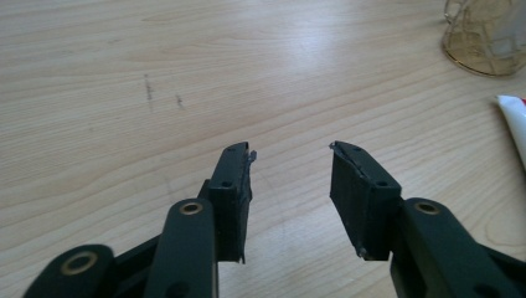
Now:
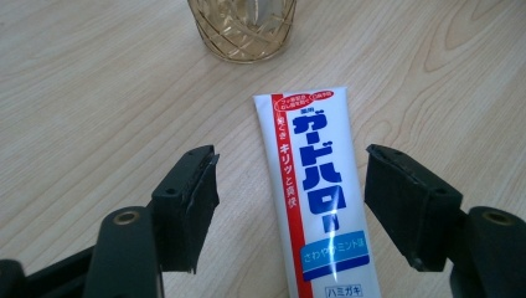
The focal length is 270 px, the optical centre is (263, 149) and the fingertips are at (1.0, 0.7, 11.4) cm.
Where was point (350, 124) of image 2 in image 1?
out of view
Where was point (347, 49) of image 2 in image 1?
out of view
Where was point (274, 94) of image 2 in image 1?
[522, 98]
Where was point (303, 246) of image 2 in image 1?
out of view
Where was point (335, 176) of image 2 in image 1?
out of view
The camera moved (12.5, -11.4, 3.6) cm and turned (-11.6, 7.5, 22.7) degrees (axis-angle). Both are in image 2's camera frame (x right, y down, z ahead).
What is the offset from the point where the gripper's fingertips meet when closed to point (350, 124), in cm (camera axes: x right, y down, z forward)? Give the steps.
Same point in image 1: out of view, so can't triangulate
Estimated depth ≈ 16.5 cm
Right of the camera = (x − centre x) × depth ÷ focal length = (350 − 263) × 16.5 ÷ 270 = 5.3 cm
Down from the camera = (y − centre y) × depth ÷ focal length = (124 − 149) × 16.5 ÷ 270 = -1.5 cm
Offset = (right, down, depth) − fingertips = (5.3, -1.5, 16.5) − (1.0, 0.7, 11.4) = (4.3, -2.2, 5.1) cm
Between the fingers? no
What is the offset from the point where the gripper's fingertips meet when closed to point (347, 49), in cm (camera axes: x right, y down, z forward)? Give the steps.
Same point in image 1: out of view, so can't triangulate
Estimated depth ≈ 20.1 cm
Right of the camera = (x − centre x) × depth ÷ focal length = (347 − 263) × 20.1 ÷ 270 = 6.3 cm
Down from the camera = (y − centre y) × depth ÷ focal length = (49 − 149) × 20.1 ÷ 270 = -7.4 cm
Offset = (right, down, depth) − fingertips = (6.3, -7.4, 20.1) − (1.0, 0.7, 11.4) = (5.3, -8.1, 8.7) cm
Between the fingers? no
